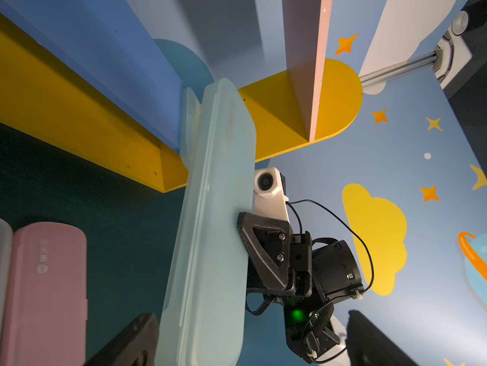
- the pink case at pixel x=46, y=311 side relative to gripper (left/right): Left.
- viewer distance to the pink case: 238 millimeters.
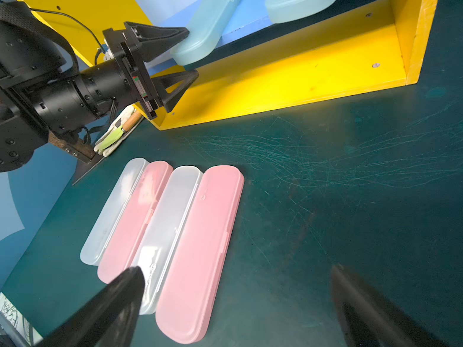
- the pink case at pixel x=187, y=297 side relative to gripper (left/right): Left.
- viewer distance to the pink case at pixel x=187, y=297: 251 millimeters.
